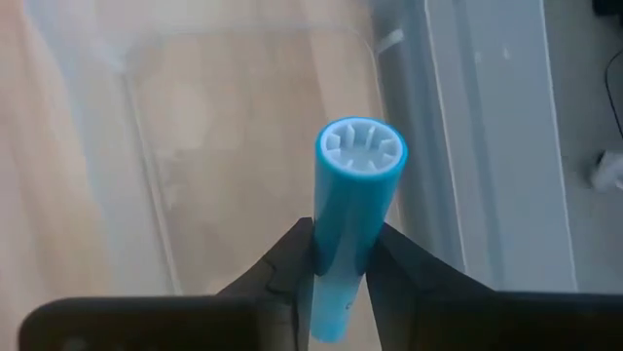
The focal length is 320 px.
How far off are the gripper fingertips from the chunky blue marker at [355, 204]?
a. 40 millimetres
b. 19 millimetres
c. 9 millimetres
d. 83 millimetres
a
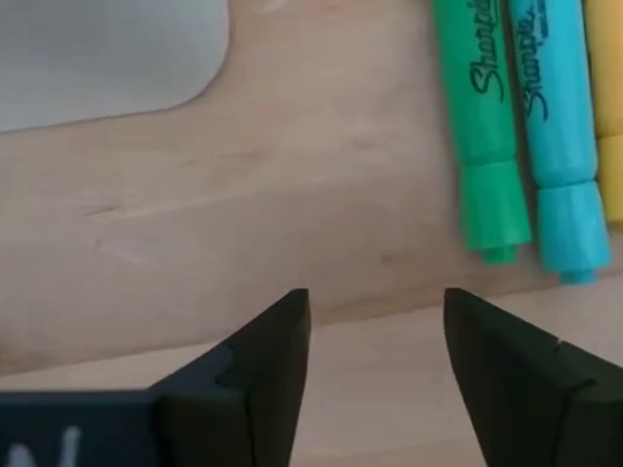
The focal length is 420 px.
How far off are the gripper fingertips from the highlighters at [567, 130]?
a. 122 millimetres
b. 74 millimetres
b
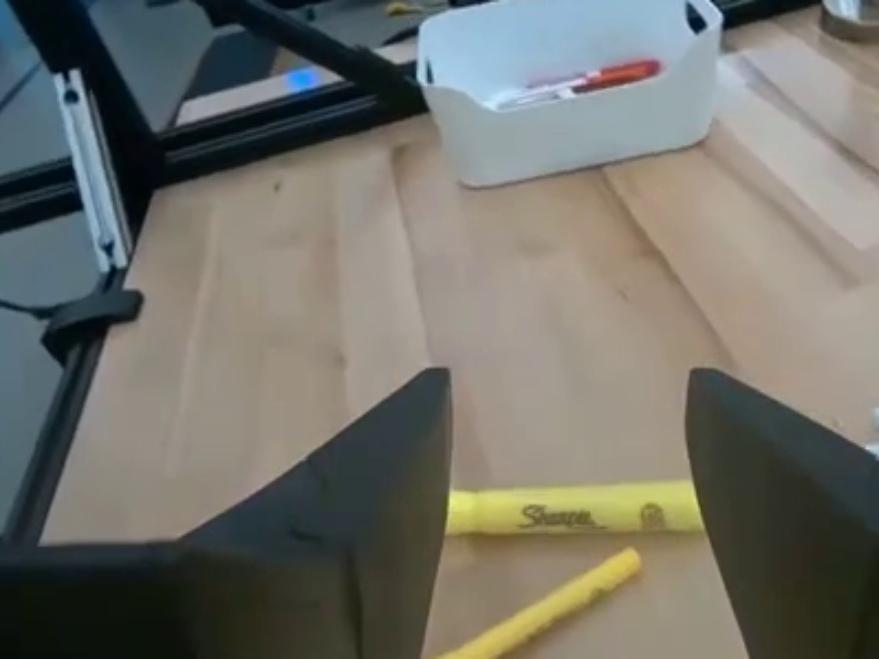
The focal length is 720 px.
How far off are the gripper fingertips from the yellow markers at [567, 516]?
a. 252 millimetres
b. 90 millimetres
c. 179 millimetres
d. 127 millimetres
c
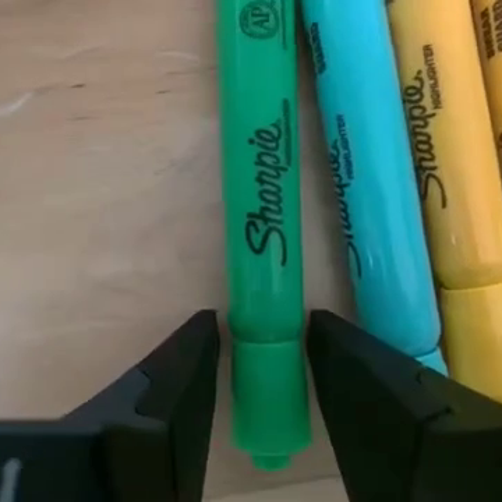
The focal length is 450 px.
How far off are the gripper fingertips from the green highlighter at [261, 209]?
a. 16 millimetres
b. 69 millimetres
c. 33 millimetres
c
